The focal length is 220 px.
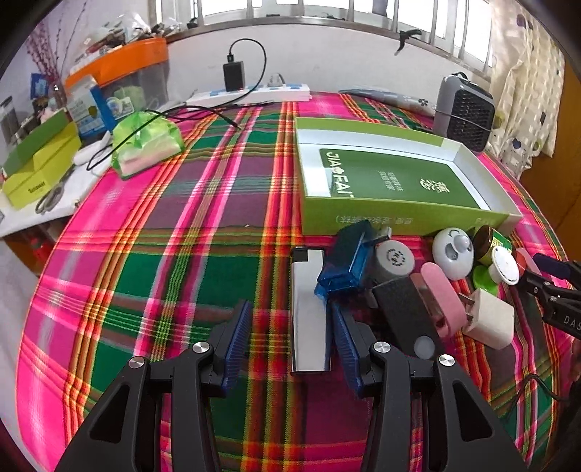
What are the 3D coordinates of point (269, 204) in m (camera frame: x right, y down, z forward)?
(-0.016, -0.034, 0.179)

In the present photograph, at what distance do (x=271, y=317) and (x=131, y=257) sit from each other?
0.123 metres

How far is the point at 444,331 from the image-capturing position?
9.7cm

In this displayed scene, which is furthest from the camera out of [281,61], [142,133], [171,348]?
[281,61]

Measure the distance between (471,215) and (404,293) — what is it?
105 millimetres

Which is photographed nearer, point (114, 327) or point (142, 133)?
point (114, 327)

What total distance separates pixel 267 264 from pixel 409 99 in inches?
19.89

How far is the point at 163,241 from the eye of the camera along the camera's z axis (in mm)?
157

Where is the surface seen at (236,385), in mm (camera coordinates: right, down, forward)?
(-28, 72, 99)

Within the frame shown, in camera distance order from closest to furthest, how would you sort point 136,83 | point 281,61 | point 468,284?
point 468,284
point 136,83
point 281,61

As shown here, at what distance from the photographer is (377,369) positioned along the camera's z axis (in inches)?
2.70

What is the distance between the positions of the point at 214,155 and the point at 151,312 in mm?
187

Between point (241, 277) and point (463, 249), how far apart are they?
0.159 meters

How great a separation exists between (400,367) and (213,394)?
0.066 metres

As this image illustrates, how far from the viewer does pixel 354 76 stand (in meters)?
0.492

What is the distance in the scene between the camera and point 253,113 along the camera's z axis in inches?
12.90

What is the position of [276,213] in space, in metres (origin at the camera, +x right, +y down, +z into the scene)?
(-0.010, -0.026, 0.173)

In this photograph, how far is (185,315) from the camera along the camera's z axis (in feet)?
0.400

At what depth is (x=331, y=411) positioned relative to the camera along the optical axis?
0.090 m

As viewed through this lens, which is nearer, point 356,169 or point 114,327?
point 114,327

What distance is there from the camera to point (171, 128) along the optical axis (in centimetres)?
22.0

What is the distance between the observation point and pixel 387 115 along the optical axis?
35.7 centimetres

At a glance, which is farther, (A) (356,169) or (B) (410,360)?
(A) (356,169)
